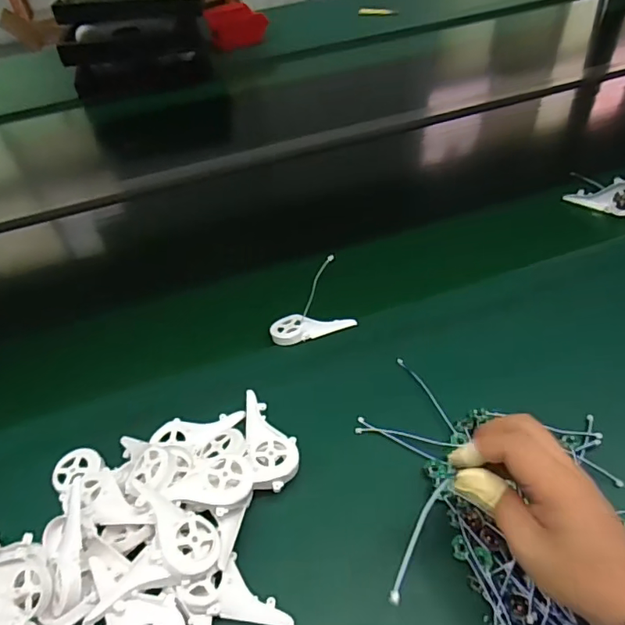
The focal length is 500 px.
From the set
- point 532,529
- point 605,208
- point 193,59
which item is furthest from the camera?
point 193,59

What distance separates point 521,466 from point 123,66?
1.157m

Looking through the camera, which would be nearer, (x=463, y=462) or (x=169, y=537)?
(x=463, y=462)

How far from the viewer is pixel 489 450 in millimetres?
318

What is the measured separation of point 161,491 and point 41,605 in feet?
0.363

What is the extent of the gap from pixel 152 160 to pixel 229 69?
11.71 inches

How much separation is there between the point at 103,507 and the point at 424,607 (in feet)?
0.885

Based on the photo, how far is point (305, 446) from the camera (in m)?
0.469

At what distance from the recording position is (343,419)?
19.32 inches

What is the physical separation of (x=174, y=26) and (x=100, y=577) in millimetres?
1123

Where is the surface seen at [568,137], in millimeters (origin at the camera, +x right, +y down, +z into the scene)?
(900, -617, 1771)

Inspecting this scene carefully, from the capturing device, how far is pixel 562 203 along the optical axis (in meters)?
0.739

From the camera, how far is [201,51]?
1.188 meters

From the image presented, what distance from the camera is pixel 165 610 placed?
1.219ft

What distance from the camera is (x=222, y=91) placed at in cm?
127.3

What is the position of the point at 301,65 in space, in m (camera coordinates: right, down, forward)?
(-0.029, -0.641, 1.305)

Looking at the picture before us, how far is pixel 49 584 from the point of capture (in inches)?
14.79

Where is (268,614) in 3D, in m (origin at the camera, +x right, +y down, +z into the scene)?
(-0.033, 0.225, 0.376)

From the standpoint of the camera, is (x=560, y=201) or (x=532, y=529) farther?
(x=560, y=201)

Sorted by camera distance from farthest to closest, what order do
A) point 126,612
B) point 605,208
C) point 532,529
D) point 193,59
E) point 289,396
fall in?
point 193,59 > point 605,208 > point 289,396 > point 126,612 > point 532,529

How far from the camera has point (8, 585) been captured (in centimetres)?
38.4

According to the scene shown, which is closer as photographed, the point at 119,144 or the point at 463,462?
the point at 463,462

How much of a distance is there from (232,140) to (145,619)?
3.987ft
